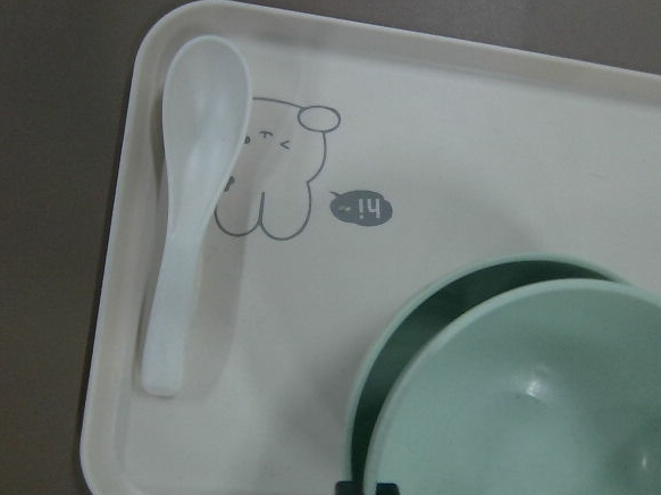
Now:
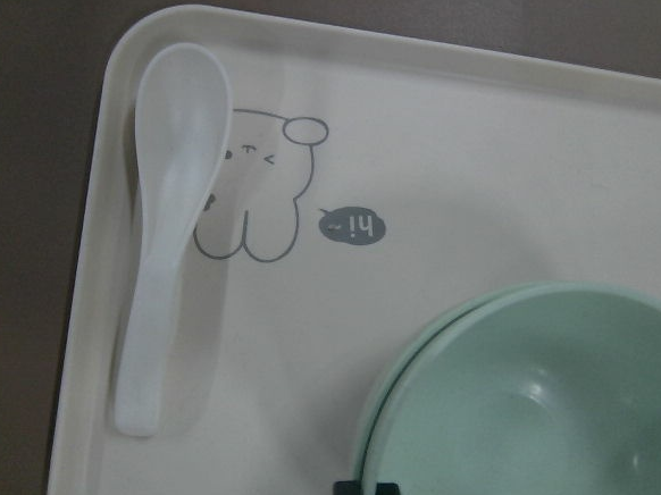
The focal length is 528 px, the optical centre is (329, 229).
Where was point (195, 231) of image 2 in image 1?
[216, 210]
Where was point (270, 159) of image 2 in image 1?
[286, 144]
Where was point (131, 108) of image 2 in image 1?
[158, 95]
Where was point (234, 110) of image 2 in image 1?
[253, 99]
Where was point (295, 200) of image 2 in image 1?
[308, 183]
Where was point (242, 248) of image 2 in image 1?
[258, 226]
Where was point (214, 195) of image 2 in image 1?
[233, 177]
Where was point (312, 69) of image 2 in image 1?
[326, 61]
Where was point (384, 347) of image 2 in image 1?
[387, 321]
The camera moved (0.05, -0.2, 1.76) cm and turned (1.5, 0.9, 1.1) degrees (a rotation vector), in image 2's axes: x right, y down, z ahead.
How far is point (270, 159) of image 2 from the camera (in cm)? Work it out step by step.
In image 1: (286, 144)
Lens distortion: small
Without the rotation = (286, 144) rotated by (-1.5, -0.9, -1.1) degrees = (276, 159)
Shift in x = 276 - 270 = 6 px, too small to triangulate
Depth by eye ≈ 21.9 cm
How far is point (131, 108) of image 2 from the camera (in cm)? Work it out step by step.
In image 1: (158, 95)
Lens distortion: small
Without the rotation = (158, 95) rotated by (-1.5, -0.9, -1.1) degrees = (147, 112)
Shift in x = 147 - 131 = 16 px
Pixels from centre = 147 - 329 = -182 px
Depth = (focal length · move right - pixels from centre · move ahead) / shift = (528 · 0.05 - (-182) · 1.76) / 16 = (26.4 - (-320.32)) / 16 = 346.72 / 16 = 21.7 cm
